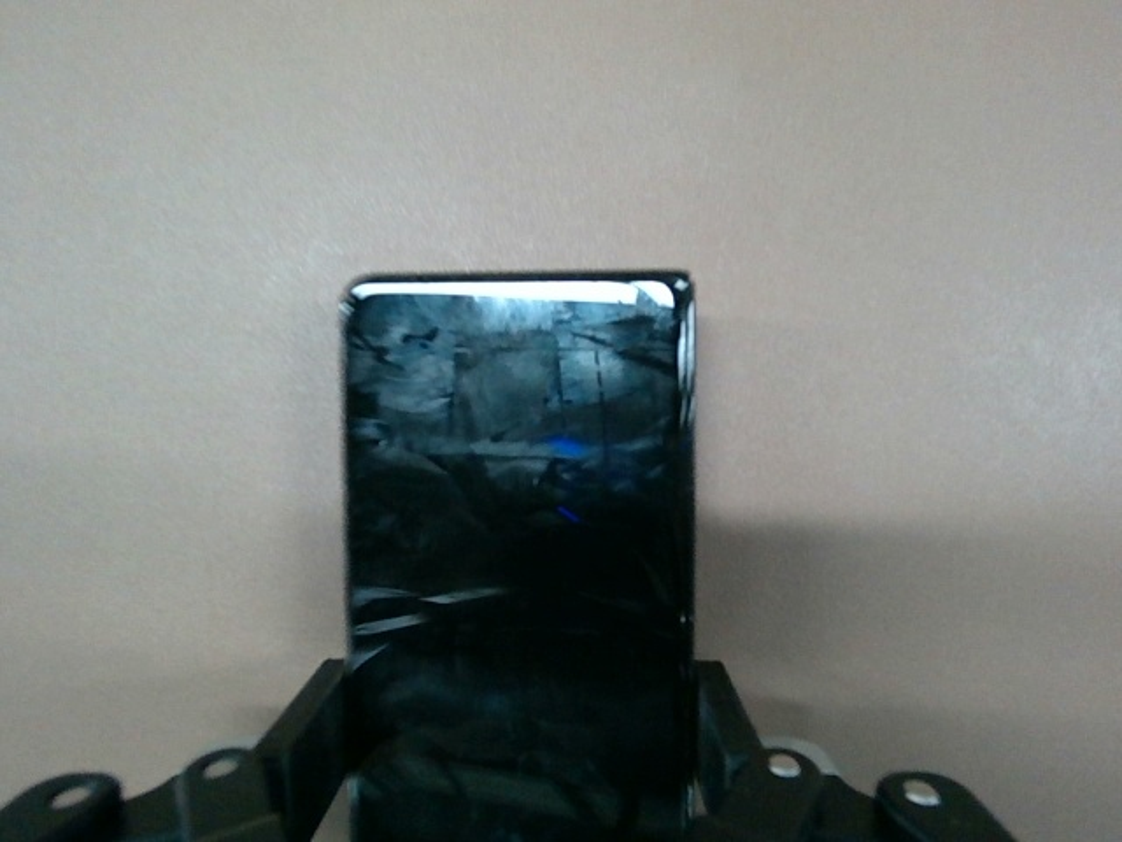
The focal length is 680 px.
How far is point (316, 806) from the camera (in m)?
0.129
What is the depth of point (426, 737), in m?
0.139
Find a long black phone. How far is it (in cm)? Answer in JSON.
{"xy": [516, 542], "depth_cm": 13.6}
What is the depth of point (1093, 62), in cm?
16.2
